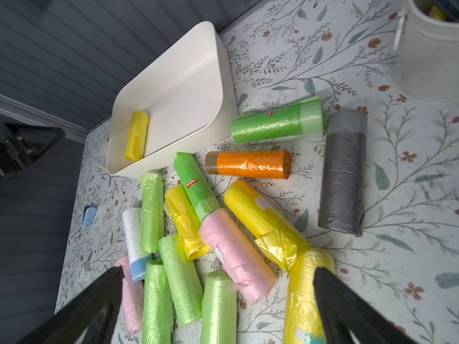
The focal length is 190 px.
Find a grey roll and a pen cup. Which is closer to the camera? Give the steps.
Grey roll: pixel (343, 172), depth ≈ 23.8 cm
Pen cup: pixel (445, 59), depth ≈ 18.4 cm
Comparison: 18.4 < 23.8
Closer: pen cup
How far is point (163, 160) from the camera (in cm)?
42.2
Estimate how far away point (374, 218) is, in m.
0.241
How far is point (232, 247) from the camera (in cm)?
28.4
